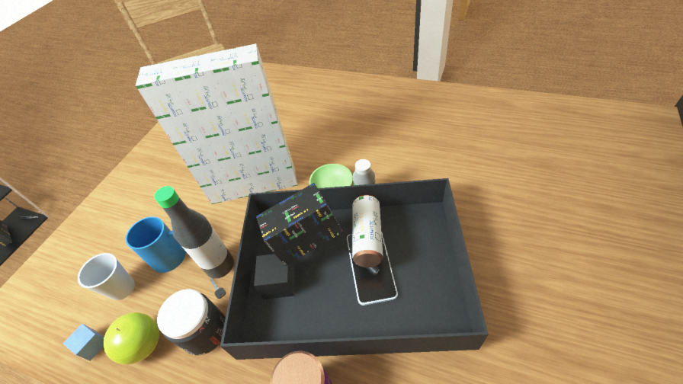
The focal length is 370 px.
Depth reading at the jar at 191,321? Use centimetres. Use a full sentence.
Seen from the camera, the jar at 191,321 lies at a depth of 56.7 centimeters.

Next: depth of the bowl at 331,176 minus depth of the can at 367,232. Use centimetres. Use a full sentence.
From the camera, the bowl at 331,176 is more distant than the can at 367,232 by 20.0 centimeters.

If I'm looking through this camera, how far away is the mug at 161,249? Use centimetres. Use a full sentence.
The camera is separated from the mug at 161,249 by 69.3 centimeters.

The surface at 469,280 is how far from the camera? Use centimetres. Use a full sentence.
The distance from the camera to the surface at 469,280 comes out to 60.1 centimeters.

which is deeper the surface at 460,260 or the surface at 322,104
Use a full sentence.
Between the surface at 460,260 and the surface at 322,104, the object deeper in the scene is the surface at 322,104.

Estimate depth: the surface at 454,65. Use centimetres. Use a full sentence.
The surface at 454,65 appears at a camera distance of 260.5 centimeters.

